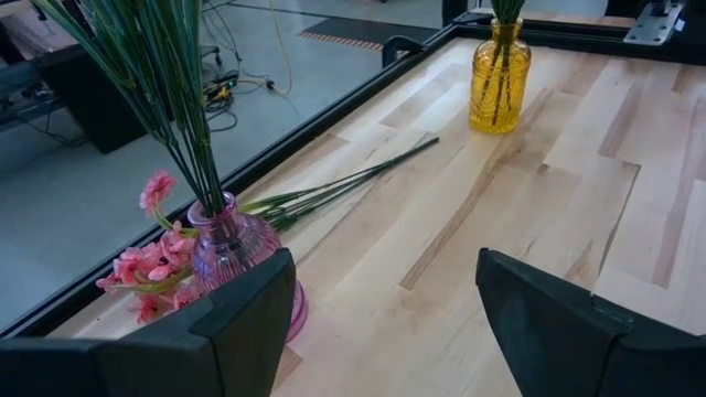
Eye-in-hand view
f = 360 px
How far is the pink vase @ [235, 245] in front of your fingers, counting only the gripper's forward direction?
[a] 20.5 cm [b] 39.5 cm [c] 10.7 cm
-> c
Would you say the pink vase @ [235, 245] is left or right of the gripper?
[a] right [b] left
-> b
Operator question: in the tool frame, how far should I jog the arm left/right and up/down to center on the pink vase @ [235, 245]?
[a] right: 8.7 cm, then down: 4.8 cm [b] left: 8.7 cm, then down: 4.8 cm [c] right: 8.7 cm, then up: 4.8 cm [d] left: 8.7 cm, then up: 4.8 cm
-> b
